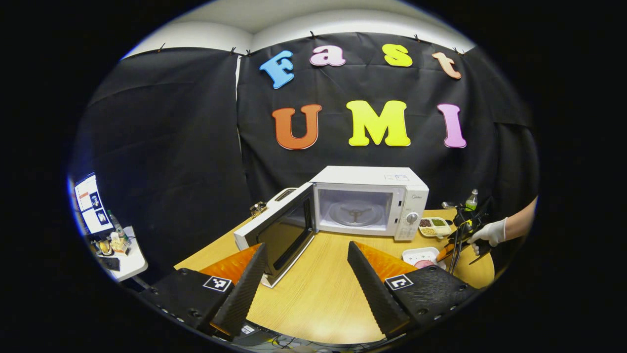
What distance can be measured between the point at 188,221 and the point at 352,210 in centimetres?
91.7

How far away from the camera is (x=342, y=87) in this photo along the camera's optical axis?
2.328ft

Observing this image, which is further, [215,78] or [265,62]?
[265,62]

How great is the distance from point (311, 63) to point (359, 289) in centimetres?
116.5

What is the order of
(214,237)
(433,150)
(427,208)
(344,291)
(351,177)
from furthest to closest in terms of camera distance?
(214,237)
(427,208)
(433,150)
(351,177)
(344,291)

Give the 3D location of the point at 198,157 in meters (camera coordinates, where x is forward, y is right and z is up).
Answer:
(0.706, -0.640, 0.122)

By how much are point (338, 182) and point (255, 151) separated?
0.613 meters

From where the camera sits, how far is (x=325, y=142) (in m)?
0.806

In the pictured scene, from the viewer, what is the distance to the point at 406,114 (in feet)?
2.129

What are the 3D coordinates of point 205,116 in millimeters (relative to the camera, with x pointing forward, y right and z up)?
(686, -615, 395)

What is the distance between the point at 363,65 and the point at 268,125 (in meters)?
0.685

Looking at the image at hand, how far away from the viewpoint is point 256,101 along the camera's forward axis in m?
0.824

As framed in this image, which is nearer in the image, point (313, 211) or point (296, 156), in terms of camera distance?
point (313, 211)

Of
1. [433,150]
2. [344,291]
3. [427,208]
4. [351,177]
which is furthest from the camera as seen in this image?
[427,208]

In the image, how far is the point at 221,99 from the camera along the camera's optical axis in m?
0.731

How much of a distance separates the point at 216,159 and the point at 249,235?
2.375ft

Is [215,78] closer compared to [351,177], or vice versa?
[351,177]

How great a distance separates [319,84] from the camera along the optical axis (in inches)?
28.87

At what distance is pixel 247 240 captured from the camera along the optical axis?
0.257 m

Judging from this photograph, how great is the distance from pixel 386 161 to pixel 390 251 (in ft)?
1.637

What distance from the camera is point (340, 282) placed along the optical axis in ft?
1.083

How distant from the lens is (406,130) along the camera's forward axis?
0.670m

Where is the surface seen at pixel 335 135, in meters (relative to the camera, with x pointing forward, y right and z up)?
(0.784, 0.116, 0.243)
